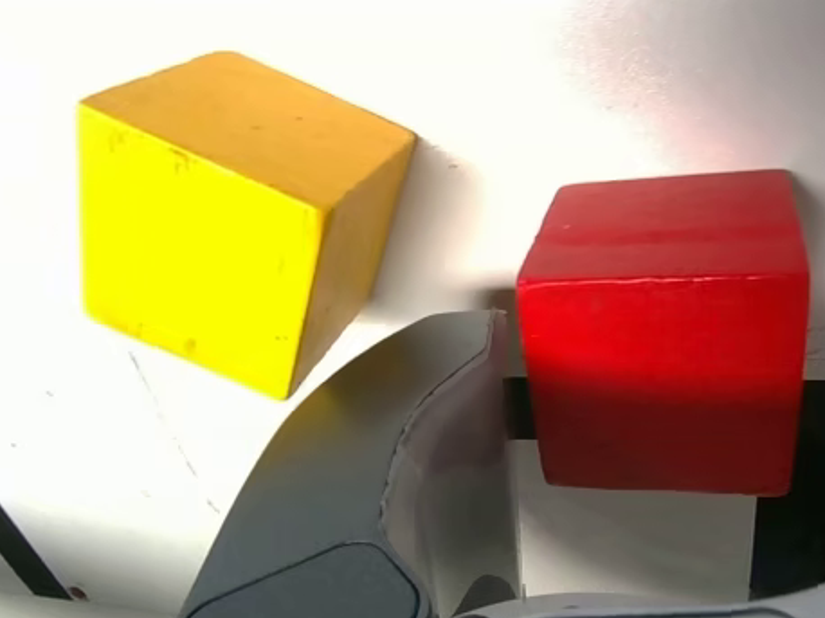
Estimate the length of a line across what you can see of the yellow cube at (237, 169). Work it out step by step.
Real size ≈ 5.5 cm
Endpoints: (158, 349), (280, 72)
Size in pixels = √((280 − 158)² + (349 − 72)²) = 303 px
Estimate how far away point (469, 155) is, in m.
0.133
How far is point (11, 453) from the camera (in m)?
0.226
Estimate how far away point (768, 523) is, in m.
0.169
